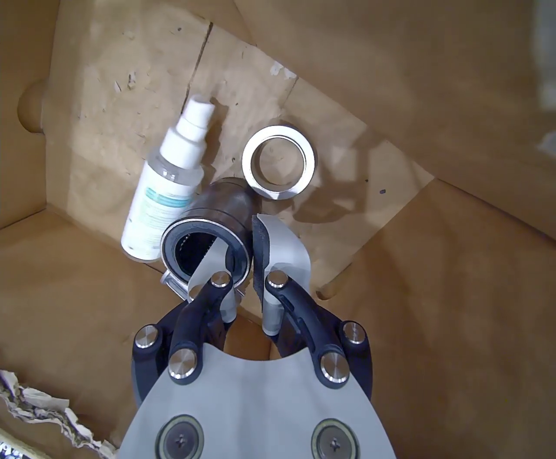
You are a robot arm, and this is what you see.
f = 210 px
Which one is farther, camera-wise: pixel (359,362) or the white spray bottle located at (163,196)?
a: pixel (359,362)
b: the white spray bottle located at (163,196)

b

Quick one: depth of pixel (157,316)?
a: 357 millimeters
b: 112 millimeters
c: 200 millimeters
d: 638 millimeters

c

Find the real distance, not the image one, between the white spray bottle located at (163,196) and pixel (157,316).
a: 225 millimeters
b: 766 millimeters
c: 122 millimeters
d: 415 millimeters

c

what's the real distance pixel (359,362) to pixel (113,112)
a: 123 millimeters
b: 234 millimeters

b

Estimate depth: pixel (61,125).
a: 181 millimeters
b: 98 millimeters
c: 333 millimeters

a

